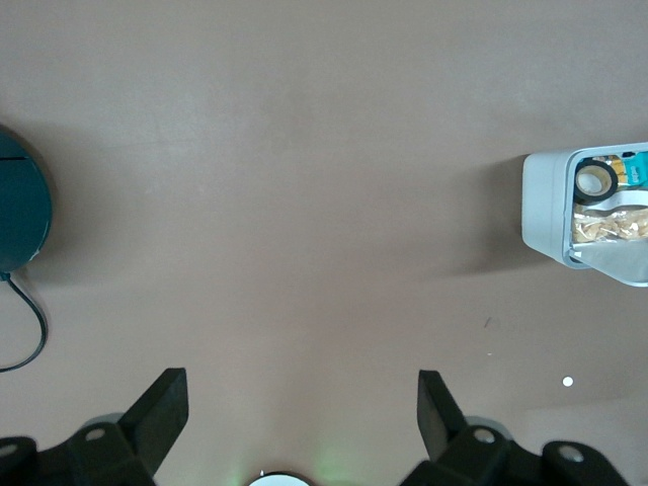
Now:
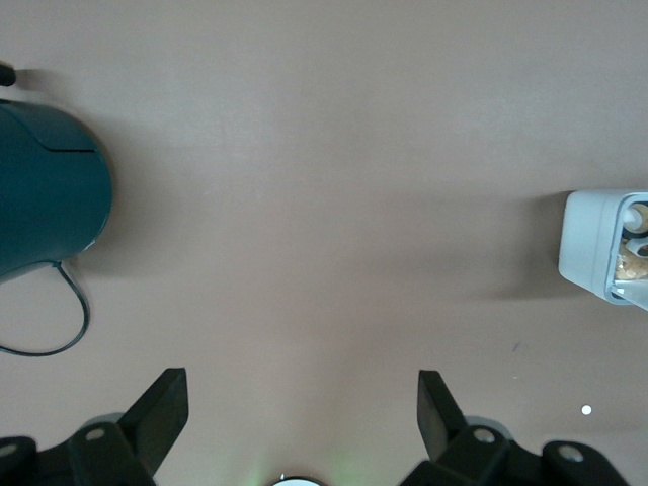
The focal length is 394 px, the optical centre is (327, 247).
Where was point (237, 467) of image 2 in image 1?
[215, 467]
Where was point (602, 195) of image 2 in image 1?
[553, 156]
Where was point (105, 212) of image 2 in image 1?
[45, 220]
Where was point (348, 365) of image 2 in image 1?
[315, 355]
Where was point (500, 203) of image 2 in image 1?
[454, 173]
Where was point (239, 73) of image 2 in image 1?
[165, 63]
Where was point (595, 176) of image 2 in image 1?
[552, 136]
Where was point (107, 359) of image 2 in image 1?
[71, 370]
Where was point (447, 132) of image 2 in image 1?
[389, 104]
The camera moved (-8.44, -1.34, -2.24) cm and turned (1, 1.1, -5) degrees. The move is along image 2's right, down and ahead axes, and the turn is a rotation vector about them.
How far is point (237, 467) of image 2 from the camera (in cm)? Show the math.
Same point in image 1: (215, 467)
Lens distortion: small
Corrected for the turn = (215, 467) rotated by (-1, -1.1, 5) degrees = (186, 466)
Shift in x = 186 - 237 = -51 px
Pixels from centre = 186 - 327 = -141 px
Depth = (focal length * move right - pixels from centre * move ahead) / shift = (394 * (-8.44) - (-141) * (-2.24)) / (-51) = (-3325.36 - 315.84) / (-51) = -3641.2 / (-51) = 71.4 cm
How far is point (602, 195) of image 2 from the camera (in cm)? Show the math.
Same point in image 1: (553, 156)
Lens distortion: small
Corrected for the turn = (553, 156) rotated by (-1, -1.1, 5) degrees = (549, 184)
Shift in x = 549 - 602 = -53 px
Pixels from centre = 549 - 327 = 222 px
Depth = (focal length * move right - pixels from centre * move ahead) / shift = (394 * (-8.44) - 222 * (-2.24)) / (-53) = (-3325.36 - (-497.28)) / (-53) = -2828.08 / (-53) = 53.4 cm
